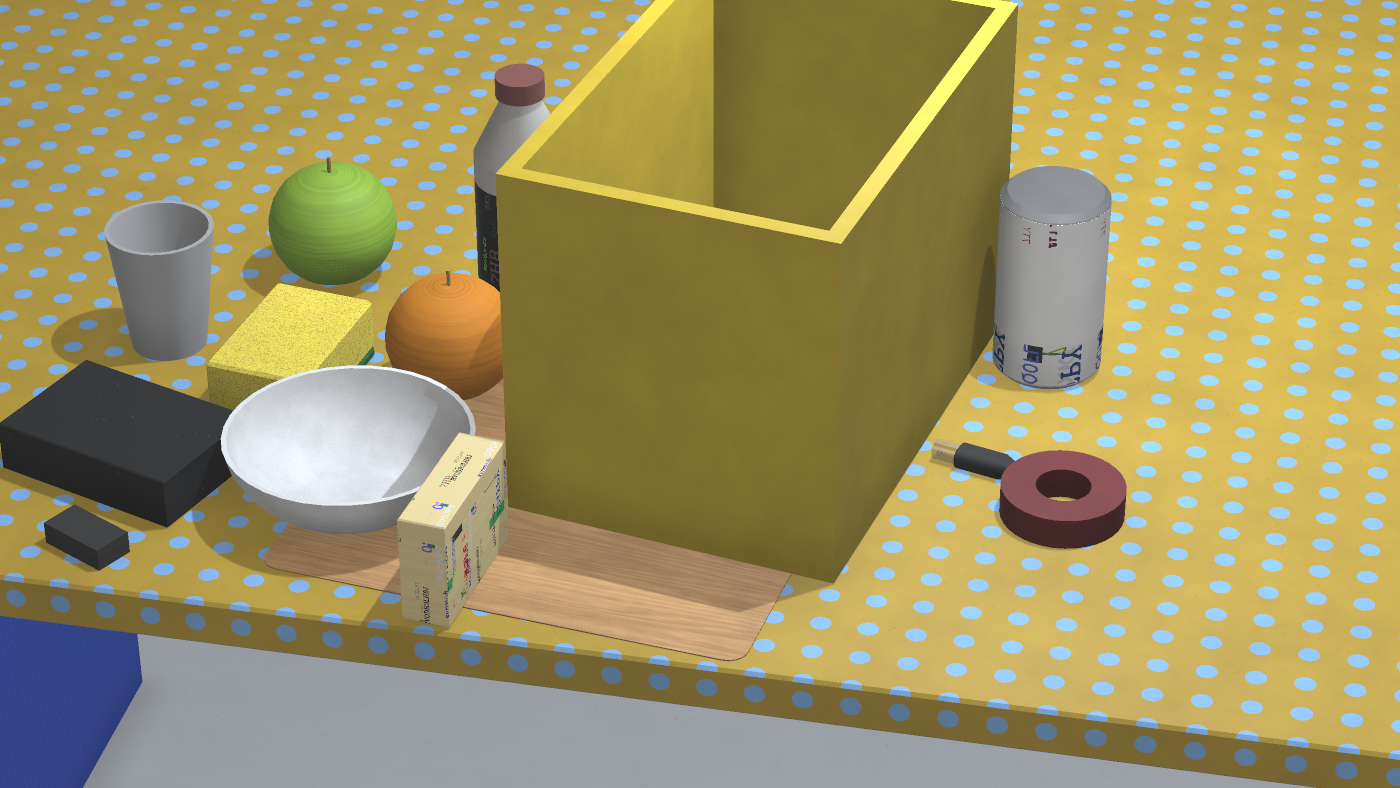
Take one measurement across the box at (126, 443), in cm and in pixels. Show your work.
Physical size ~ 13.0 cm
Opposite edges: (21, 407), (228, 478)
Apparent size = sqrt((228 - 21)**2 + (478 - 407)**2) = 219 px
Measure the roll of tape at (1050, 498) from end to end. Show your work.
Physical size ~ 7.1 cm
Opposite edges: (1000, 495), (1125, 503)
Apparent size = sqrt((1125 - 1000)**2 + (503 - 495)**2) = 125 px
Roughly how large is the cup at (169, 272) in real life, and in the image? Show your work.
Physical size ~ 9.8 cm
Opposite edges: (152, 201), (190, 355)
Apparent size = sqrt((190 - 152)**2 + (355 - 201)**2) = 159 px
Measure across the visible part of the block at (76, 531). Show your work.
Physical size ~ 4.8 cm
Opposite edges: (51, 518), (122, 556)
Apparent size = sqrt((122 - 51)**2 + (556 - 518)**2) = 81 px
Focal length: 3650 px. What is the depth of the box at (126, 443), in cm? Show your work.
Distance = focal length * physical size / apparent size = 3650 * 13.0 / 219 = 216.7 cm
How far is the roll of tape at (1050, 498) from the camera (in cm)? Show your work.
Distance = focal length * physical size / apparent size = 3650 * 7.1 / 125 = 207.3 cm
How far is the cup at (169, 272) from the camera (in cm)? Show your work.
Distance = focal length * physical size / apparent size = 3650 * 9.8 / 159 = 225.0 cm
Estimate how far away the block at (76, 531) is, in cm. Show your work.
Distance = focal length * physical size / apparent size = 3650 * 4.8 / 81 = 216.3 cm
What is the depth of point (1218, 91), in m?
2.522
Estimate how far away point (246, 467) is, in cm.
209.3
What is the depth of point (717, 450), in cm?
201.8
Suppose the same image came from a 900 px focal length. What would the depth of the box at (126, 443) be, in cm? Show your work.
Distance = focal length * physical size / apparent size = 900 * 13.0 / 219 = 53.4 cm
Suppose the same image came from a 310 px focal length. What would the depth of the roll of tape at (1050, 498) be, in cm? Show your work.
Distance = focal length * physical size / apparent size = 310 * 7.1 / 125 = 17.6 cm
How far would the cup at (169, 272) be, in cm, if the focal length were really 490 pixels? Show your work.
Distance = focal length * physical size / apparent size = 490 * 9.8 / 159 = 30.2 cm
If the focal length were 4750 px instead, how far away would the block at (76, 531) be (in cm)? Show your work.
Distance = focal length * physical size / apparent size = 4750 * 4.8 / 81 = 281.5 cm
